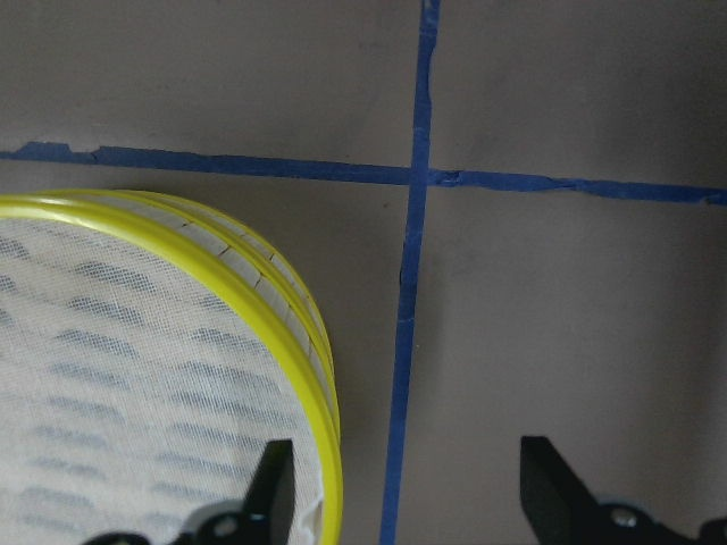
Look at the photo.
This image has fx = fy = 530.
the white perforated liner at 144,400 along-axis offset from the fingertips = 6 centimeters
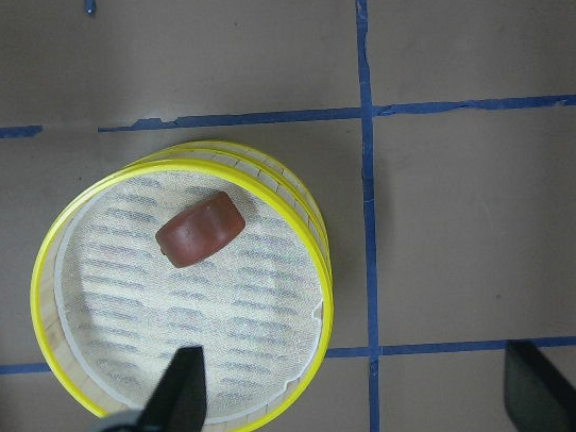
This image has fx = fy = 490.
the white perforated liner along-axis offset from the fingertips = 23 centimeters
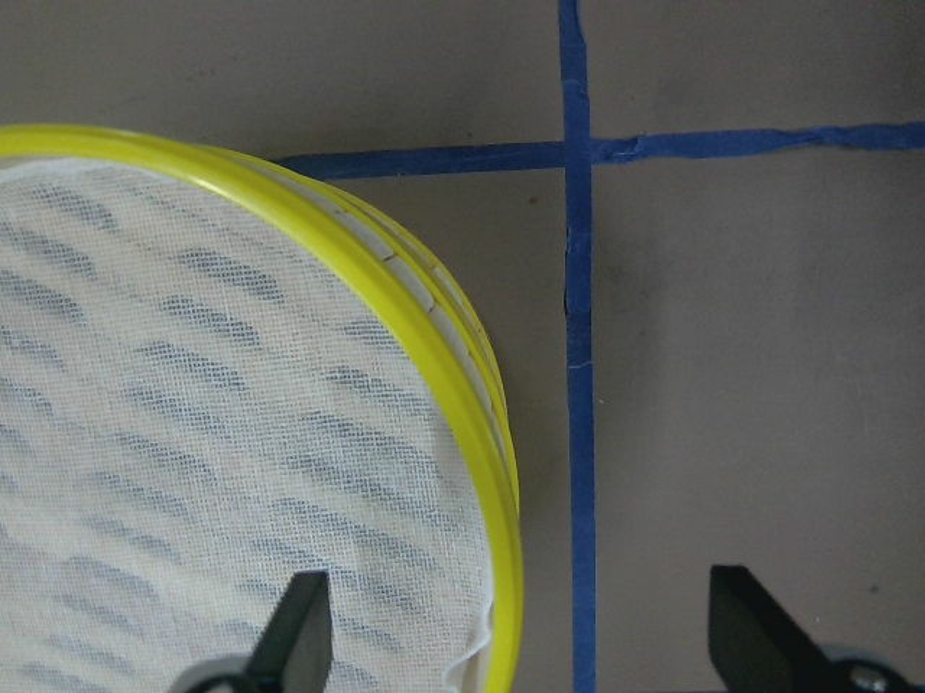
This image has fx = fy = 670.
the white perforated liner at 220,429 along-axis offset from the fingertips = 4 centimeters
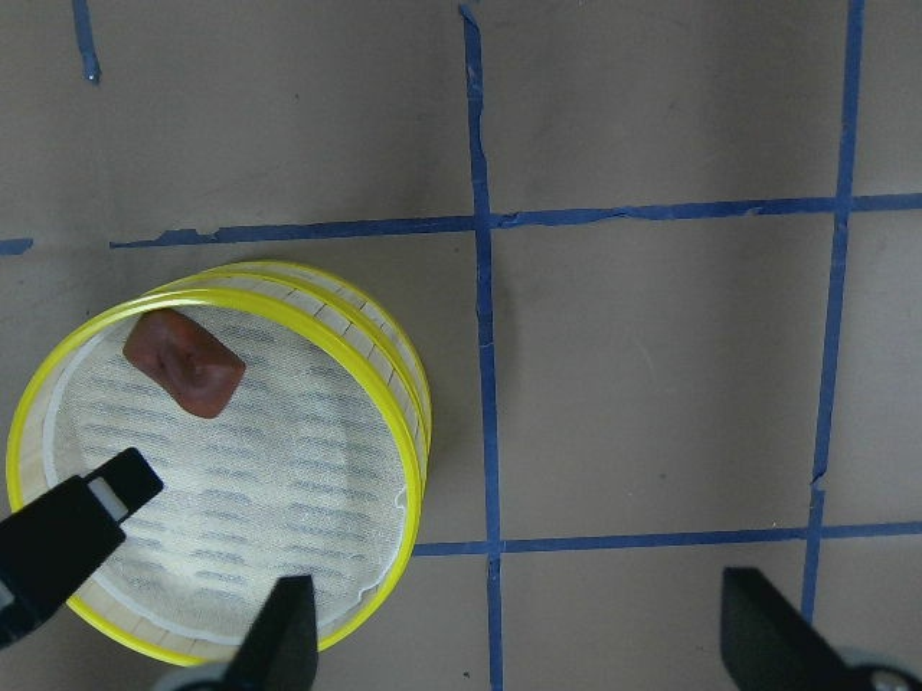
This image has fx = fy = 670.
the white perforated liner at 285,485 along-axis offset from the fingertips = 23 centimeters
